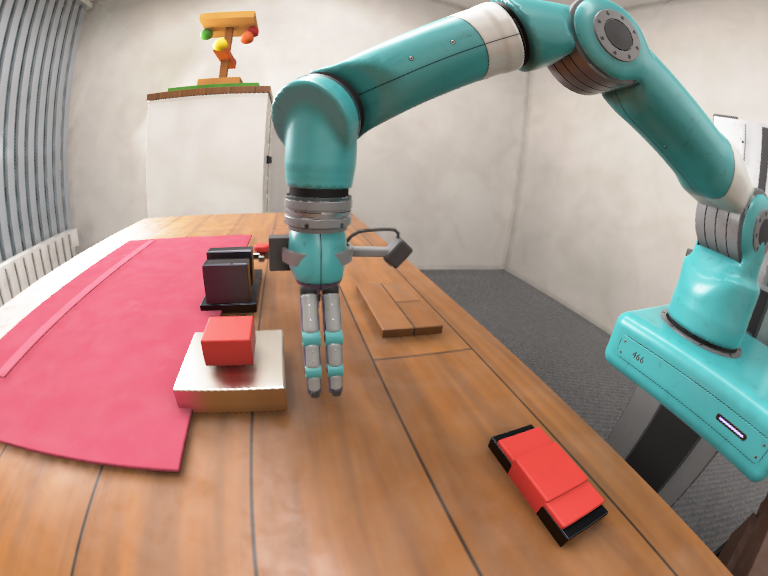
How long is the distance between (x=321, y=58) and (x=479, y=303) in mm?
2393

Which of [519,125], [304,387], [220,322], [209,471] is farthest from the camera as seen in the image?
[519,125]

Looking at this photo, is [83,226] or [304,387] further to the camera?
[83,226]

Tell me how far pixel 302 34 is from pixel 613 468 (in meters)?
3.017

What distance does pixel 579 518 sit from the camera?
16.6cm

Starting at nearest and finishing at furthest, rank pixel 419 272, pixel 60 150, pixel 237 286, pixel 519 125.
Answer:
pixel 237 286 → pixel 419 272 → pixel 60 150 → pixel 519 125

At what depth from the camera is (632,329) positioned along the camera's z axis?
32.5 cm

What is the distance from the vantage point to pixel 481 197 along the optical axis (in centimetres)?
306.1

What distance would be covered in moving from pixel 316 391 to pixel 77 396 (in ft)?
0.894

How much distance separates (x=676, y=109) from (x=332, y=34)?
2.814 meters

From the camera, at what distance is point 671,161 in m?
0.228

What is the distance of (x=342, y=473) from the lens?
0.749 feet

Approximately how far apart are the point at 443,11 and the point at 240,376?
3355 millimetres

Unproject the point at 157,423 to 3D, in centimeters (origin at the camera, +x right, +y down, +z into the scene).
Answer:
(-20.7, 12.4, 22.9)

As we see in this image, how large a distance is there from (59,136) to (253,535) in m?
3.216

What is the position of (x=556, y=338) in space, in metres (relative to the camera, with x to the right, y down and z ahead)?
(1.202, 0.352, 2.030)

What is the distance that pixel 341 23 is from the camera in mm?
2074

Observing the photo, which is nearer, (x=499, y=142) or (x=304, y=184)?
(x=304, y=184)

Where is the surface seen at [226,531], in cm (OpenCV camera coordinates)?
(-10.8, 16.7, 16.1)

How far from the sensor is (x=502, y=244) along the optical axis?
10.975 feet

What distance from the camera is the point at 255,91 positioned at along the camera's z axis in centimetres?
141.3

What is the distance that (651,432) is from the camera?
479 mm

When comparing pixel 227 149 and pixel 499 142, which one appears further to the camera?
pixel 499 142
